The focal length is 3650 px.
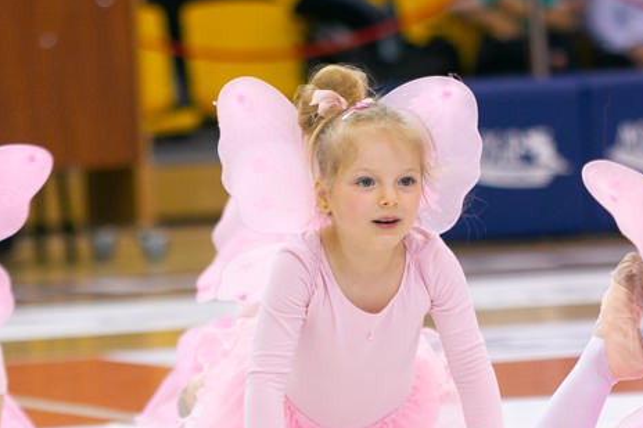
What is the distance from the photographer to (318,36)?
1798cm

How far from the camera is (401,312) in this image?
21.0 feet

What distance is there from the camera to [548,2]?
18.1 meters

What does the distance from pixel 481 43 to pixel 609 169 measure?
12529 millimetres

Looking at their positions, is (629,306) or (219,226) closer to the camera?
(629,306)

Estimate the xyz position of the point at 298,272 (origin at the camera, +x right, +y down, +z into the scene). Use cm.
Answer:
(-4, 10, 632)

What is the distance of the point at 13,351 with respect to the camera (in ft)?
37.9

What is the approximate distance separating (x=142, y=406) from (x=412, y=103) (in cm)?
244

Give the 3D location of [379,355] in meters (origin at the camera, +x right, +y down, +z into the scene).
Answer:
(0.10, 0.25, 6.47)

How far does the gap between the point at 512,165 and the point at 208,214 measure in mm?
2901

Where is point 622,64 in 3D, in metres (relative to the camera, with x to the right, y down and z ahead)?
(1.50, -0.74, 18.14)

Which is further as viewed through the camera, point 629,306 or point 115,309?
point 115,309

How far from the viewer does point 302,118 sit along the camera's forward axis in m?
6.73

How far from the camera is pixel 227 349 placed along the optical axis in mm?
7065

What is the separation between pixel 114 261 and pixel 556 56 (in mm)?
2432

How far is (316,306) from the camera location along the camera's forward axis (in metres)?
6.34

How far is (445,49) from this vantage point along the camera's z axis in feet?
58.5

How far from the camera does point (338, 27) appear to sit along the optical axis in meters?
17.9

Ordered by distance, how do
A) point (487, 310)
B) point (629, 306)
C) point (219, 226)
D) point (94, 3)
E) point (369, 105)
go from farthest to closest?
point (94, 3) > point (487, 310) > point (219, 226) > point (369, 105) > point (629, 306)

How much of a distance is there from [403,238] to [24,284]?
906 centimetres

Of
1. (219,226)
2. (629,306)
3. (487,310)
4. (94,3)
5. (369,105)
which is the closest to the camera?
(629,306)

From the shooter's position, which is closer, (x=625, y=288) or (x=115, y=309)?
(x=625, y=288)

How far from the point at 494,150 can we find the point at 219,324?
9.09m
